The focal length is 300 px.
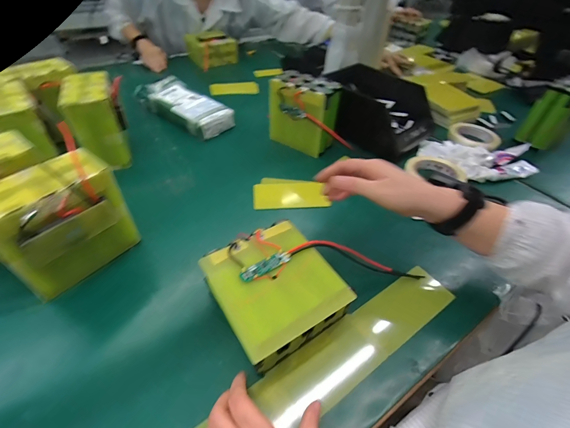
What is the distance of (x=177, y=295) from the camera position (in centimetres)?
41.2

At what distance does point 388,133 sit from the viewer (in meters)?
0.65

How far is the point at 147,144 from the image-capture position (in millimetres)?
682

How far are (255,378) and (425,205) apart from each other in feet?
0.92

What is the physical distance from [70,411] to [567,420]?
1.438 feet

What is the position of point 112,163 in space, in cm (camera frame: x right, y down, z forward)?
(-33.8, -9.9, 58.5)

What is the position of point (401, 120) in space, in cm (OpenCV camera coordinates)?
(28.0, -22.3, 71.3)

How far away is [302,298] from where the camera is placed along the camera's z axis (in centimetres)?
33.5

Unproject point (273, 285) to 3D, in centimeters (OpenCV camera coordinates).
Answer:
(-1.3, 8.3, 34.4)

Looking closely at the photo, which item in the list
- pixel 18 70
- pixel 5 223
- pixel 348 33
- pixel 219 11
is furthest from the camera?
pixel 219 11

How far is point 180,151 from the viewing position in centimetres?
63.8

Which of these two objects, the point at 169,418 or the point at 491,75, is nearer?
the point at 169,418

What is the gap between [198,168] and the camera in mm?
610

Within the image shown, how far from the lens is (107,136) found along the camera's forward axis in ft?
1.82

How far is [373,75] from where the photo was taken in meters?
0.71

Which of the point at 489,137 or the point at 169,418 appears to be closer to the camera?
the point at 169,418

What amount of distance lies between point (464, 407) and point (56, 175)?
1.552 ft

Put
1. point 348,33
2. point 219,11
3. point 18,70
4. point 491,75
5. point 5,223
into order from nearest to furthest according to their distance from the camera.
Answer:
point 5,223 → point 18,70 → point 348,33 → point 219,11 → point 491,75

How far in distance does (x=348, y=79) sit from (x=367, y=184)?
504 millimetres

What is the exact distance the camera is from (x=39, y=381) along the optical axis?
1.127 ft

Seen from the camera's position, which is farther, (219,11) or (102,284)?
(219,11)

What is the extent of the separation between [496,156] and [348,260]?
1.576 ft

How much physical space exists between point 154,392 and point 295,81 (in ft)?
1.87
